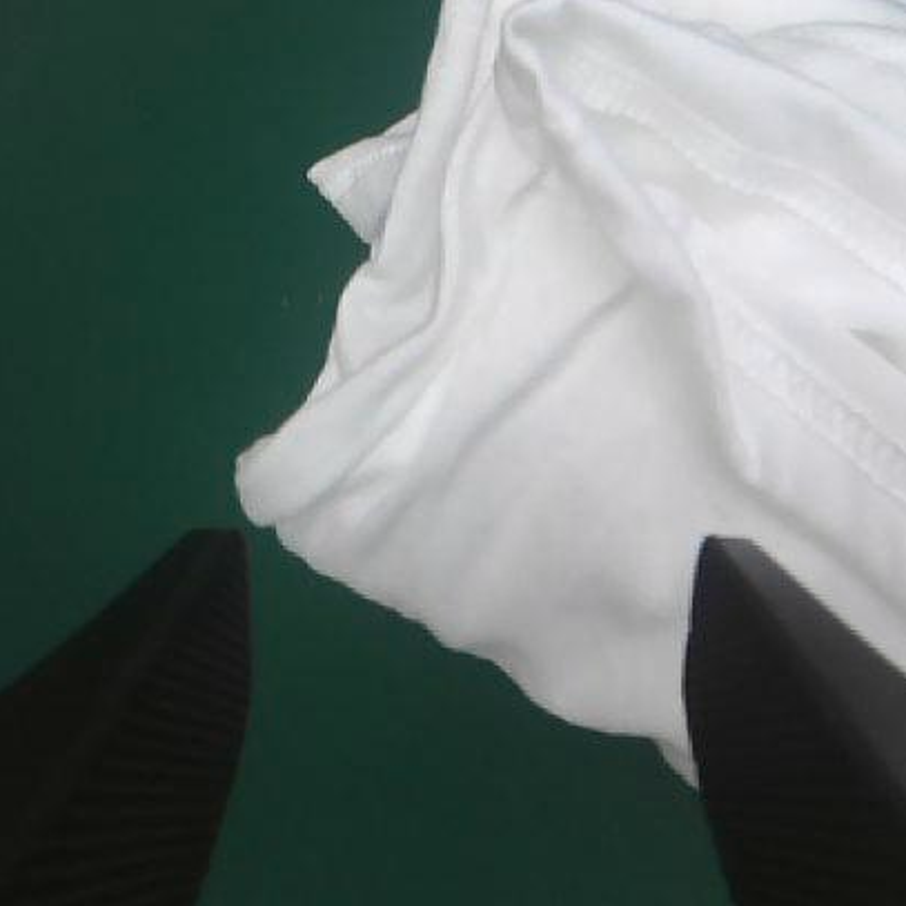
teleop check: sideways distance from claw to the fabric at <786, 263>?
(1) 62 millimeters right
(2) 62 millimeters left
1
If the end effector travels 49 millimeters straight along where it's pointed, does it stop short of the fabric at <786, 263>?
(1) No
(2) Yes
2
In the gripper frame, what's the up/down move from the current aim to the fabric at <786, 263>?
9 millimeters up
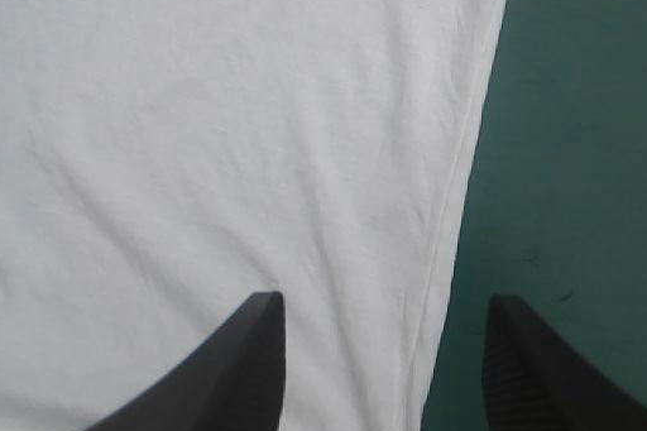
teleop check: sideways distance from claw to the fabric at <229, 90>?
(1) 76 millimeters left
(2) 76 millimeters right
1
If the end effector travels 400 millimeters straight along where it's pointed, does it stop short of the fabric at <229, 90>?
(1) No
(2) Yes
1
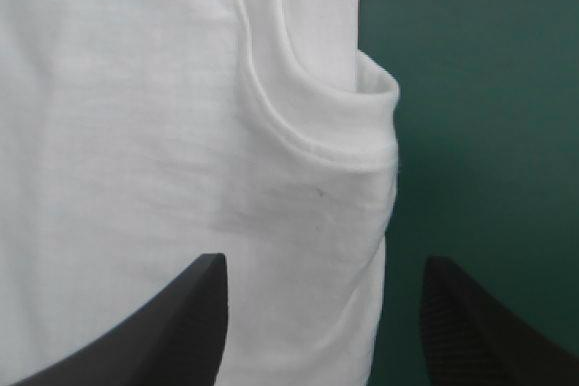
teleop check: sideways distance from claw to the T-shirt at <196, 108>?
(1) 49 millimeters left
(2) 49 millimeters right
1
If the end effector travels 54 millimeters straight along where it's pointed, does it stop short of the T-shirt?
(1) Yes
(2) No
1
